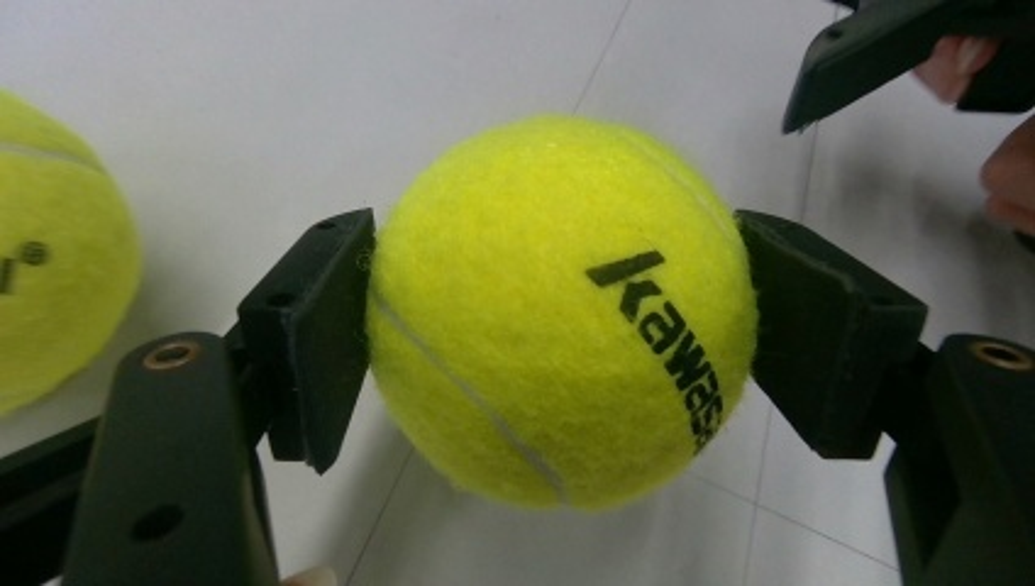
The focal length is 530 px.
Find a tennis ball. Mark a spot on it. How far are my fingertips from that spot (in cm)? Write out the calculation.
Where the fingertips would meet: pixel (540, 270), depth ≈ 10.8 cm
Tennis ball: pixel (562, 313), depth ≈ 5.8 cm
Ahead = object depth - fingertip depth = 5.8 - 10.8 = -5.0 cm
Right of the fingertips ≈ 0.0 cm
Down from the fingertips ≈ 0.7 cm
Straight-line distance = sqrt(ahead^2 + right^2 + down^2) = sqrt((-5.0)^2 + 0.0^2 + 0.7^2) = 5.0 cm
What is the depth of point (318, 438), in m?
0.08
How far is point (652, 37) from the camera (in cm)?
22.9
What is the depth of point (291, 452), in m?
0.08
